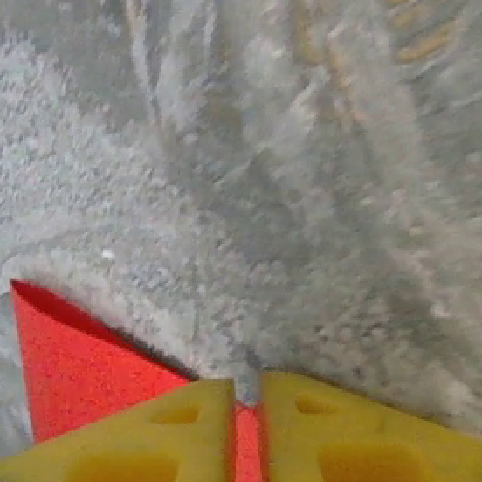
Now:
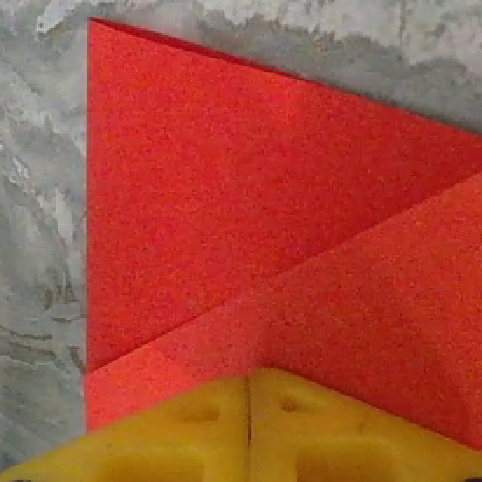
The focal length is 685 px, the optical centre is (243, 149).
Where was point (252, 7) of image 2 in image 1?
[117, 321]
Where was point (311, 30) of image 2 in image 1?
[150, 345]
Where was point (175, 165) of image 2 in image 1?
[88, 412]
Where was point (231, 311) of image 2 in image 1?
out of view
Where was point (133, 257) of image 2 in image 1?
hidden
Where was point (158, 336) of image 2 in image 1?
out of view
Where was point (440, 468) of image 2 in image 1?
on the gripper
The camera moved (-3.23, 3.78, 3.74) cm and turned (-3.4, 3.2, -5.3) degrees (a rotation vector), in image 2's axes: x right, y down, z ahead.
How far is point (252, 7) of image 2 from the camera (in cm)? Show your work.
In image 1: (117, 321)
Lens distortion: small
Corrected for the turn = (117, 321) rotated by (3.4, -3.2, 5.3) degrees = (65, 266)
Parallax in y = 266 - 7 = 259 px
Pixels from centre = 266 - 149 = 117 px
Depth = (focal length * move down - pixels from centre * move ahead) / parallax = (685 * 3.78 - 117 * 3.74) / 259 = (2589.3 - 437.58) / 259 = 2151.72 / 259 = 8.3 cm
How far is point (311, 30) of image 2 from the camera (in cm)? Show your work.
In image 1: (150, 345)
Lens distortion: small
Corrected for the turn = (150, 345) rotated by (3.4, -3.2, 5.3) degrees = (97, 292)
Parallax in y = 292 - 30 = 262 px
Pixels from centre = 292 - 149 = 143 px
Depth = (focal length * move down - pixels from centre * move ahead) / parallax = (685 * 3.78 - 143 * 3.74) / 262 = (2589.3 - 534.82) / 262 = 2054.48 / 262 = 7.8 cm
